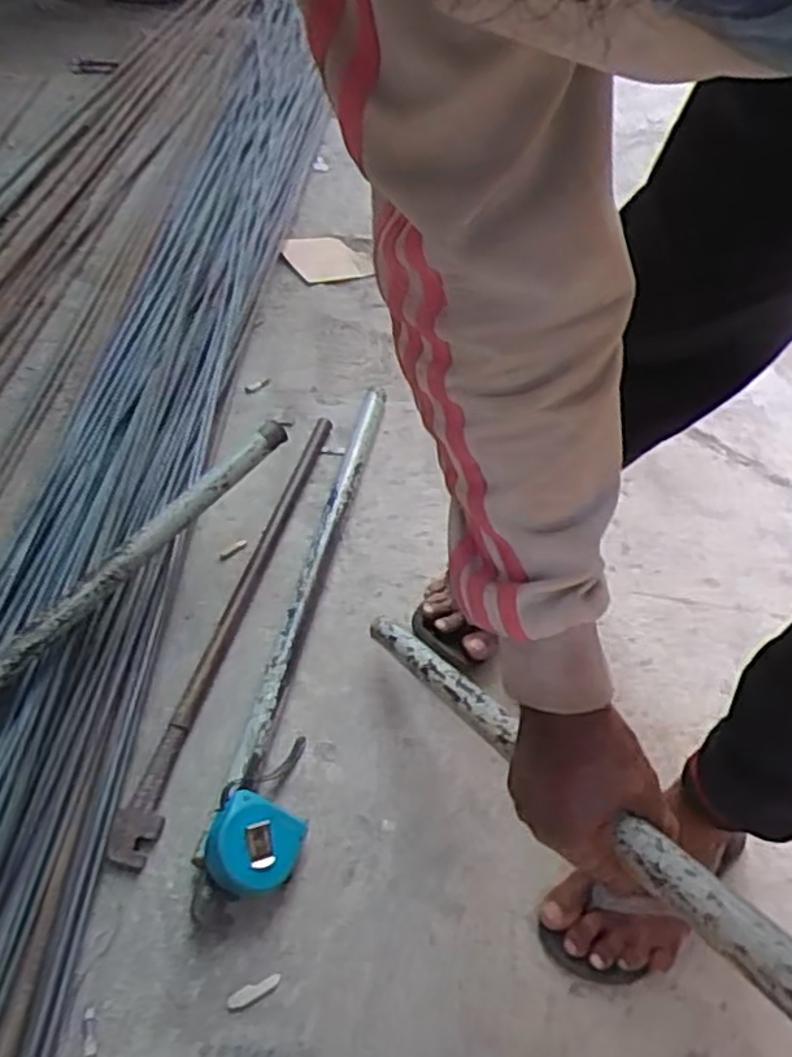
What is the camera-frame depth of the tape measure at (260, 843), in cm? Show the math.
Edge pixels: (274, 802), (225, 892)
Real size parallel to the image plane ~ 8.8 cm
Apparent size = sqrt((274 - 225)**2 + (892 - 802)**2) = 102 px
Focal length ~ 800 px
Distance from the camera = focal length * real size / apparent size = 800 * 8.8 / 102 = 69.0 cm
